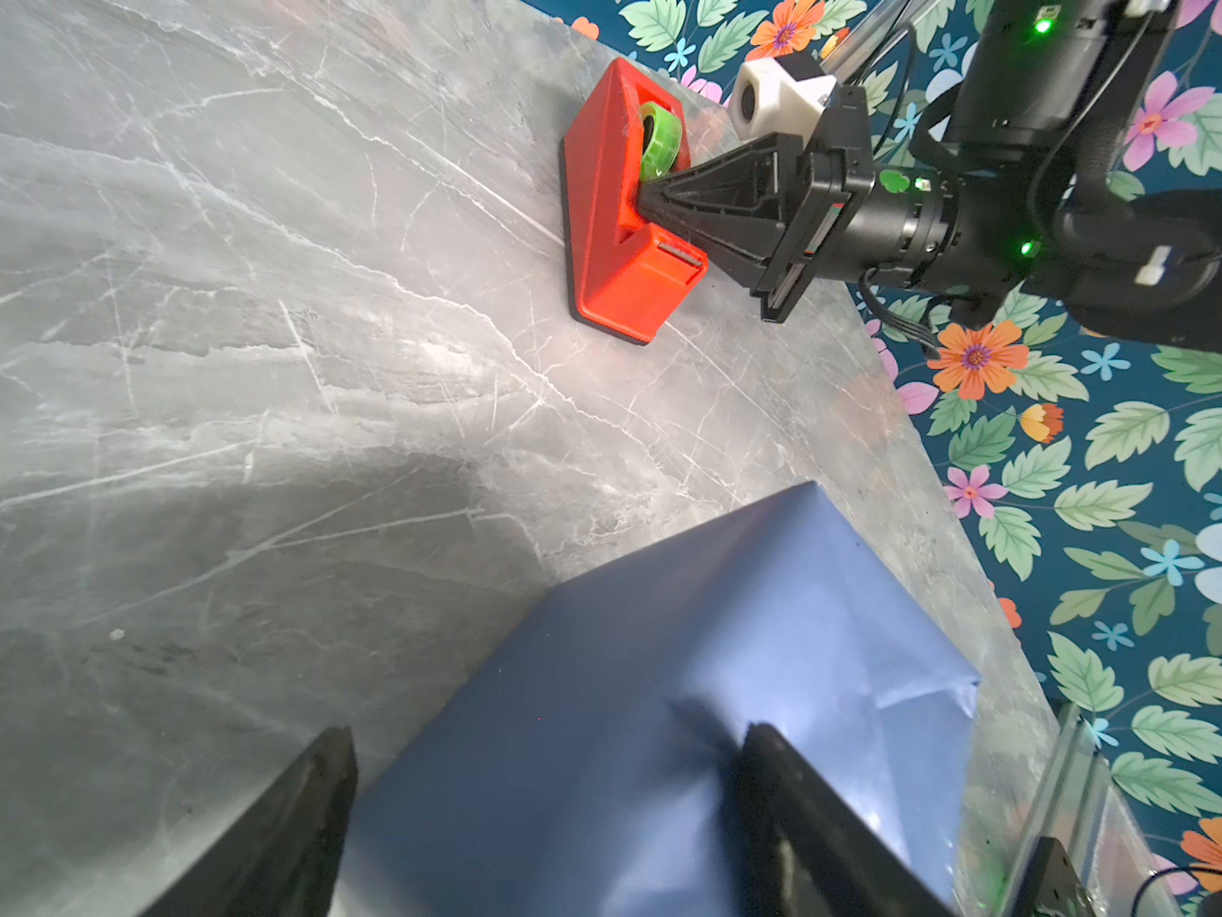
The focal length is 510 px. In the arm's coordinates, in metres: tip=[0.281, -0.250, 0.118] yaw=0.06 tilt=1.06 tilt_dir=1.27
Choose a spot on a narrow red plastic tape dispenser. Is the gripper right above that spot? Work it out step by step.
Narrow red plastic tape dispenser: pixel (607, 269)
Spot straight below the gripper: (545, 760)
Error right in the picture ≈ 0.089 m
Error up in the picture ≈ 0.235 m
Picture right, in the arm's axes = (cos(yaw), sin(yaw)) = (cos(0.06), sin(0.06)) = (0.998, 0.060)
Picture up, in the arm's axes = (-sin(yaw), cos(yaw)) = (-0.060, 0.998)
Move = error right · picture right + error up · picture up = 0.089 · (0.998, 0.060) + 0.235 · (-0.060, 0.998) = (0.075, 0.240) m
Goal = tip + move = (0.281, -0.250) + (0.075, 0.240) = (0.356, -0.010) m
Length of the move = √(0.075² + 0.240²) = 0.251 m
Lined up (within 0.02 m)? 0.251 ≥ 0.02, so no
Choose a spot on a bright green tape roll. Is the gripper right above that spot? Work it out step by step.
Bright green tape roll: pixel (659, 139)
Spot straight below the gripper: (545, 760)
Error right in the picture ≈ 0.101 m
Error up in the picture ≈ 0.305 m
Picture right, in the arm's axes = (cos(yaw), sin(yaw)) = (cos(0.06), sin(0.06)) = (0.998, 0.060)
Picture up, in the arm's axes = (-sin(yaw), cos(yaw)) = (-0.060, 0.998)
Move = error right · picture right + error up · picture up = 0.101 · (0.998, 0.060) + 0.305 · (-0.060, 0.998) = (0.082, 0.310) m
Goal = tip + move = (0.281, -0.250) + (0.082, 0.310) = (0.363, 0.060) m
Length of the move = √(0.082² + 0.310²) = 0.321 m
Lined up (within 0.02 m)? 0.321 ≥ 0.02, so no
